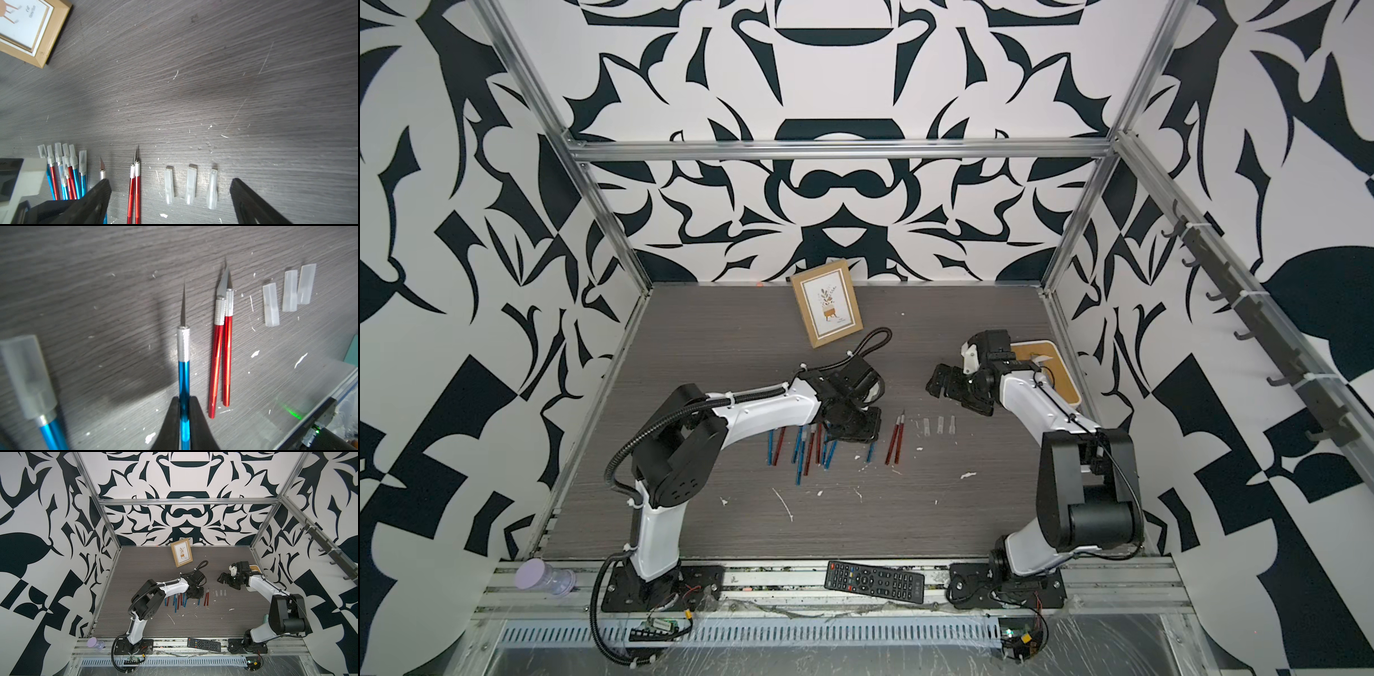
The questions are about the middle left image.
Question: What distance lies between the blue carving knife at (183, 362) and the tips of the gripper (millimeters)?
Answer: 38mm

